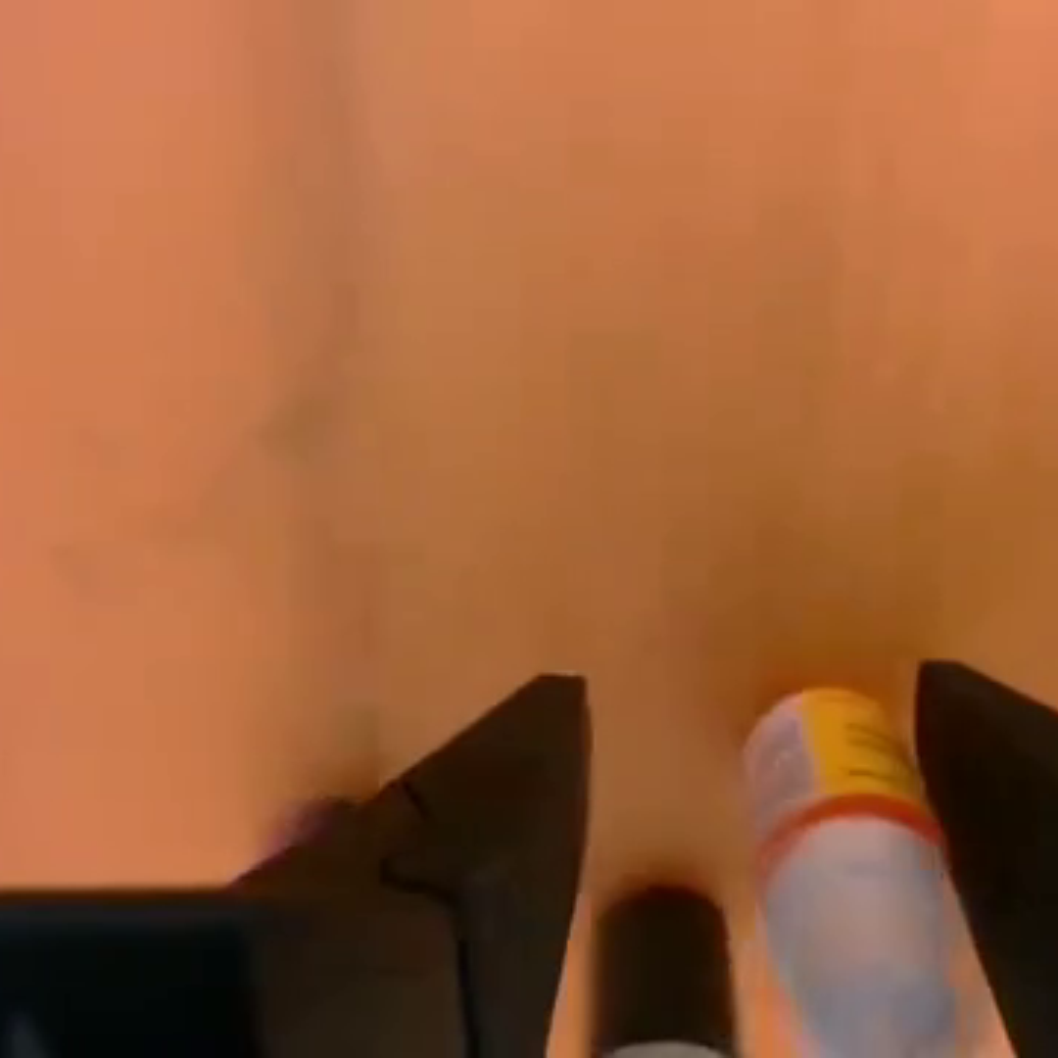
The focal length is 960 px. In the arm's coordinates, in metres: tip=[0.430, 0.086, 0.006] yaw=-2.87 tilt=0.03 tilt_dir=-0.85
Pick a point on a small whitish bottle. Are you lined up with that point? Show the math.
Small whitish bottle: at (844, 839)
Where the gripper would land: (758, 694)
Offset right in the image: about 0.004 m
Offset up in the image: about 0.004 m
Image right, in the arm's axes = (cos(yaw), sin(yaw)) = (cos(-2.87), sin(-2.87)) = (-0.963, -0.268)
Image up, in the arm's axes = (-sin(yaw), cos(yaw)) = (0.268, -0.963)
Move = offset right * image right + offset up * image up = 0.004 * (-0.963, -0.268) + 0.004 * (0.268, -0.963) = (-0.003, -0.005) m
Goal = tip + move = (0.430, 0.086) + (-0.003, -0.005) = (0.427, 0.081) m
Distance to move = sqrt((-0.003)^2 + (-0.005)^2) = 0.006 m
Lined up (within 0.02 m)? 0.006 < 0.02, so yes
